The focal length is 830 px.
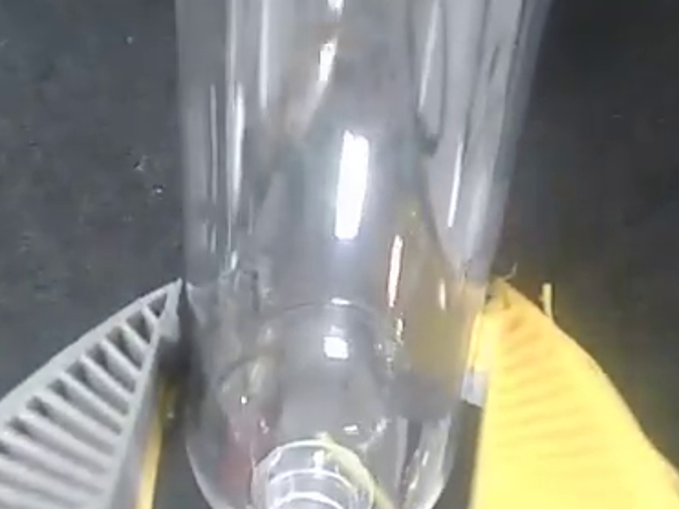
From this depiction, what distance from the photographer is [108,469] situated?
0.310ft

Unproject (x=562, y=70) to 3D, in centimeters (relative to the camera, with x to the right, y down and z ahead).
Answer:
(4.2, -3.4, 15.6)

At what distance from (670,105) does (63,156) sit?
0.117 m

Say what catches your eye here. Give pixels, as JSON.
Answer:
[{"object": "uncapped clear bottle", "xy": [350, 88]}]

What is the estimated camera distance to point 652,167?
6.67 inches

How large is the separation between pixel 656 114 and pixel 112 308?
0.384ft

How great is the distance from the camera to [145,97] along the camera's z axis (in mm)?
152

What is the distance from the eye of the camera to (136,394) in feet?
0.349

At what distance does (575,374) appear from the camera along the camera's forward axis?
11.4 cm

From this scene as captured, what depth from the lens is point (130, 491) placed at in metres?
0.098

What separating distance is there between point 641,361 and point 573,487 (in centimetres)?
11.4

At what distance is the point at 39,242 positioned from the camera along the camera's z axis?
0.166 m

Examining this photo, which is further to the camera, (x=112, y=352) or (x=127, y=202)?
(x=127, y=202)

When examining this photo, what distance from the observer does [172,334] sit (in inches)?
4.80

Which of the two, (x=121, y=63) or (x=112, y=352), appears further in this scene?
(x=121, y=63)

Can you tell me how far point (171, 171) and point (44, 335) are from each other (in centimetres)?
4.9

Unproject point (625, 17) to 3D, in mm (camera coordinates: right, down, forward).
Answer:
(52, -43, 152)
